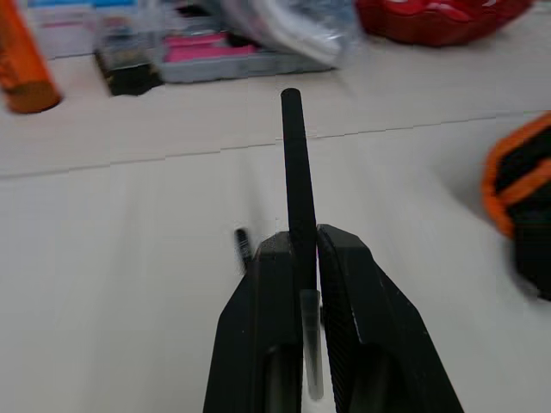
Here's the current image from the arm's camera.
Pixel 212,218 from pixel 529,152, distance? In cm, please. Close to 20 centimetres.
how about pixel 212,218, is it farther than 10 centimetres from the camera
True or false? True.
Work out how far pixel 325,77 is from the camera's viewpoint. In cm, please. The camera is 38 centimetres from pixel 325,77.
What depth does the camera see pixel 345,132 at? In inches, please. Looks like 12 inches.
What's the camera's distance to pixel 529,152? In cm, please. It's about 20 centimetres away.
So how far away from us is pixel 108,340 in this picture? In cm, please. The depth is 16 centimetres.
